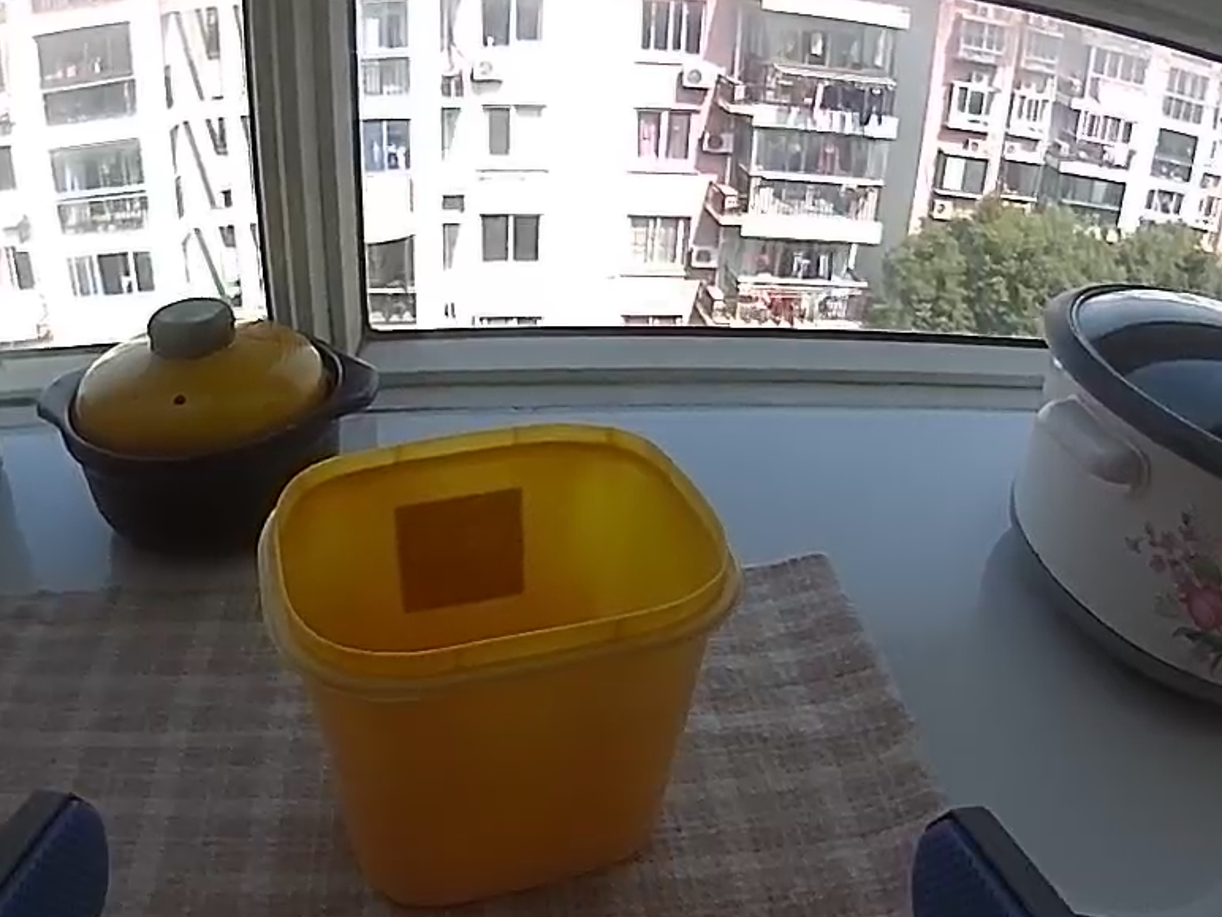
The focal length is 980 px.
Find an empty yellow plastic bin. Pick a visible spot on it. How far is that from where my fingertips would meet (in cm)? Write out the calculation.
Where the fingertips would meet: at (511, 786), depth ≈ 12.9 cm
Empty yellow plastic bin: at (494, 667), depth ≈ 26.4 cm
Ahead = object depth - fingertip depth = 26.4 - 12.9 = 13.5 cm
Right of the fingertips ≈ -0.3 cm
Down from the fingertips ≈ 0.4 cm
Total distance = √(ahead² + right² + down²) = √(13.5² + (-0.3)² + 0.4²) = 13.5 cm
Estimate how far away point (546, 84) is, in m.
0.616
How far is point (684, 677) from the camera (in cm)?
30.1
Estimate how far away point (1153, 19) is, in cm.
54.5
